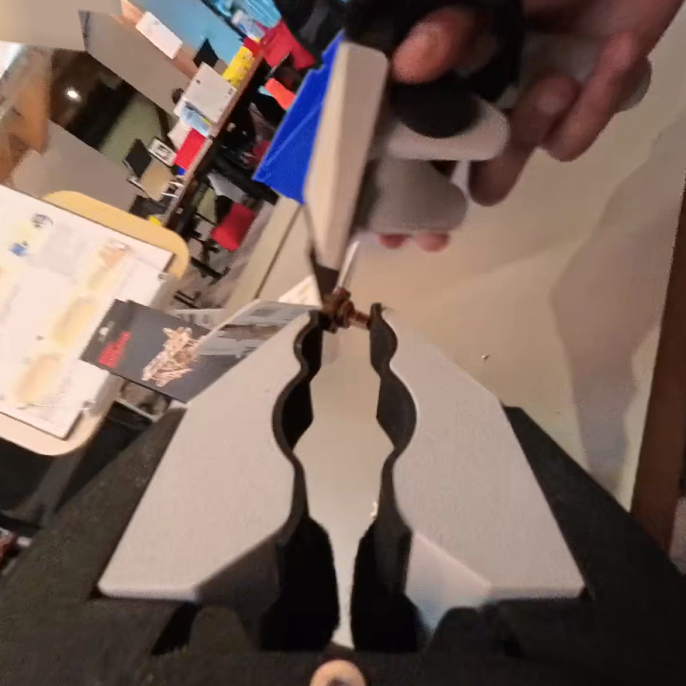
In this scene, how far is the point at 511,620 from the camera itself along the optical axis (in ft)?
0.193

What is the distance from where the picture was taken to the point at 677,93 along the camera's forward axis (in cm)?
24.8

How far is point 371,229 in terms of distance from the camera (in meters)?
0.184

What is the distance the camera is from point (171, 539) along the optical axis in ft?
0.225

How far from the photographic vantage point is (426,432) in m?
0.089

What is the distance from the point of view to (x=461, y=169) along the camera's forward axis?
0.386 meters

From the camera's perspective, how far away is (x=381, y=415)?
0.109 metres

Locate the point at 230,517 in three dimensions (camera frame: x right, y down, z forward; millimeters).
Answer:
(-17, 27, 72)

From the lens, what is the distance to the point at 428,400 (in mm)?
98

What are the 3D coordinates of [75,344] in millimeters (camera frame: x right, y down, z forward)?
(-349, 5, 624)

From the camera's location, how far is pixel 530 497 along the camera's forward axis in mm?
75

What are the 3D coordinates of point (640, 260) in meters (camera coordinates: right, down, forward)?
(0.135, -0.036, 0.213)
